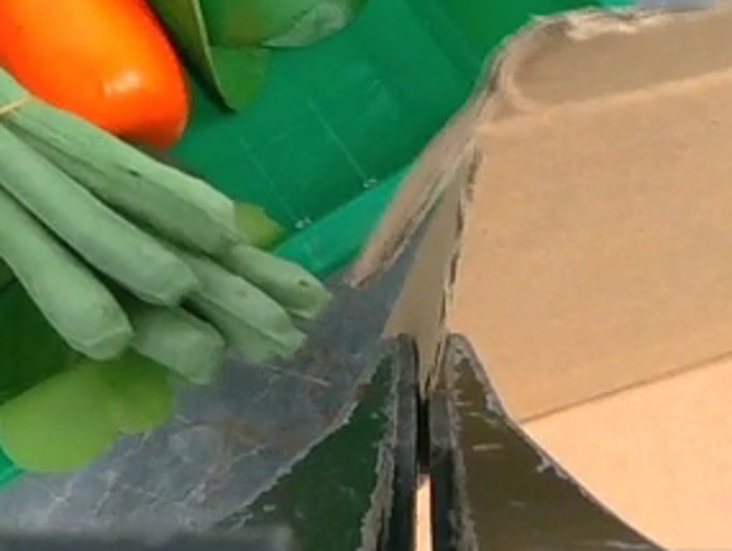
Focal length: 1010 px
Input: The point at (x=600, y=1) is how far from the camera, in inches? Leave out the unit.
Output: 10.7
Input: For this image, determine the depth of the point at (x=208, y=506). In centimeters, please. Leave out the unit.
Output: 26.5
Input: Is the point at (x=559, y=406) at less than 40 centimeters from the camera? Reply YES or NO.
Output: YES
